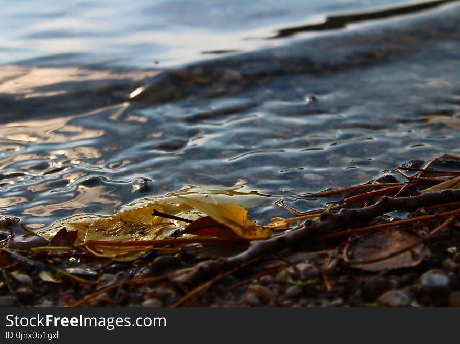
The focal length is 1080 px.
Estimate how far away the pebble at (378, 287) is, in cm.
81.3
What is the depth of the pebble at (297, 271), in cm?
84.1
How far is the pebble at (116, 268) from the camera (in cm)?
88.6
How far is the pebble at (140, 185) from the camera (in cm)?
108.7
